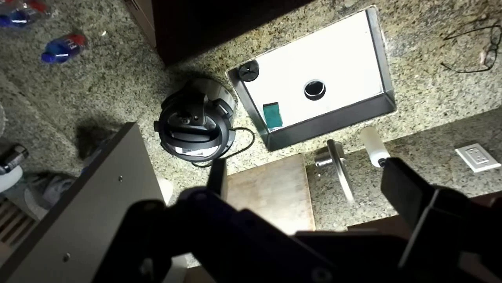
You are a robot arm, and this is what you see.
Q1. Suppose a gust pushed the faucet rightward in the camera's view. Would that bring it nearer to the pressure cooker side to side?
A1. no

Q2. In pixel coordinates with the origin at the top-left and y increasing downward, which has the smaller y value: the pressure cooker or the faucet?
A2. the pressure cooker

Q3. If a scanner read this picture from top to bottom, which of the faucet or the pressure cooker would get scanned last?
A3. the faucet

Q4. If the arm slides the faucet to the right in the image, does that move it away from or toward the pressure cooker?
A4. away from

